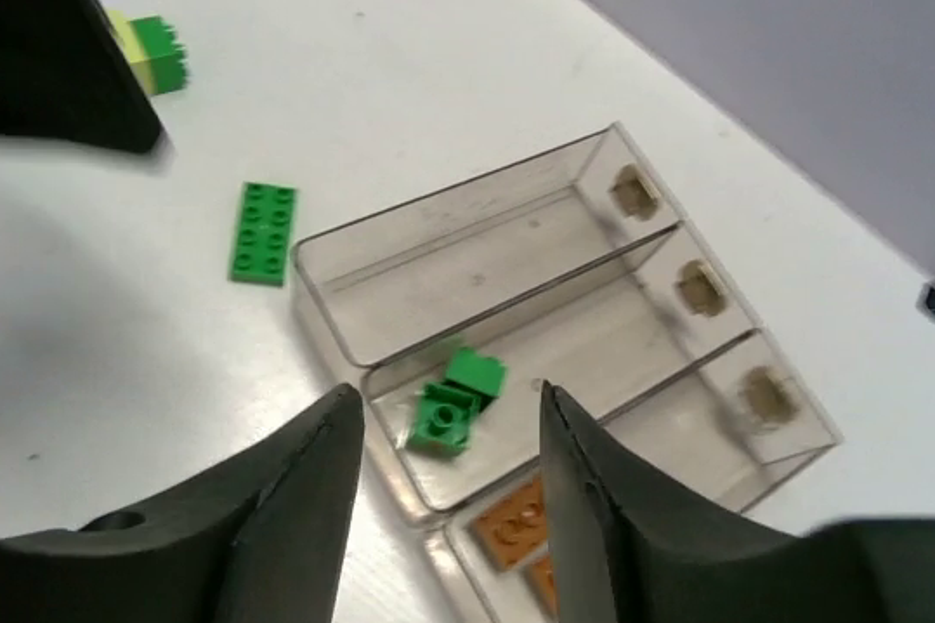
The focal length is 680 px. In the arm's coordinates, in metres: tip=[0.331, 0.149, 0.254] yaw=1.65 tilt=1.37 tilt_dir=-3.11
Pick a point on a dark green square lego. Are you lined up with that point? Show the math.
Dark green square lego: at (448, 410)
Spot straight below the gripper: (341, 557)
Error right in the image ≈ 0.047 m
Error up in the image ≈ 0.078 m
Image right, in the arm's axes = (cos(yaw), sin(yaw)) = (cos(1.65), sin(1.65)) = (-0.079, 0.997)
Image up, in the arm's axes = (-sin(yaw), cos(yaw)) = (-0.997, -0.079)
Move = error right × image right + error up × image up = 0.047 × (-0.079, 0.997) + 0.078 × (-0.997, -0.079) = (-0.081, 0.041) m
Target = tip + move = (0.331, 0.149) + (-0.081, 0.041) = (0.250, 0.190) m
Distance to move = √((-0.081)² + 0.041²) = 0.091 m
Lined up (within 0.02 m)? 0.091 ≥ 0.02, so no
